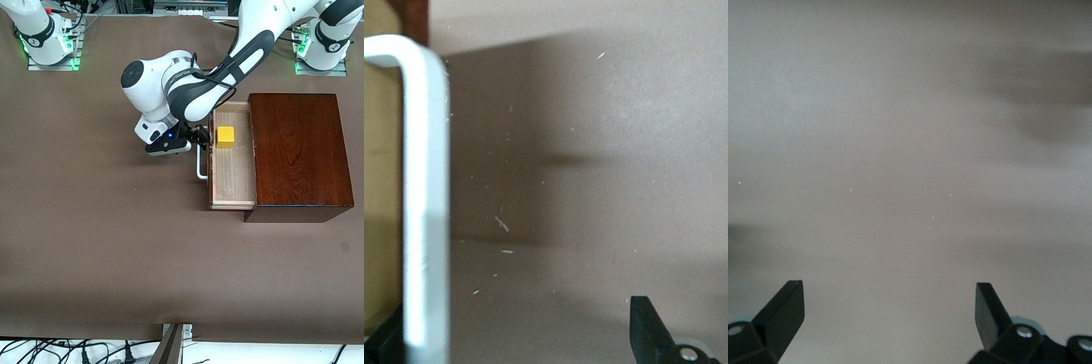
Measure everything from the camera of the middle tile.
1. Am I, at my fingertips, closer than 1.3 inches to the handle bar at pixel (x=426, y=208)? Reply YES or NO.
NO
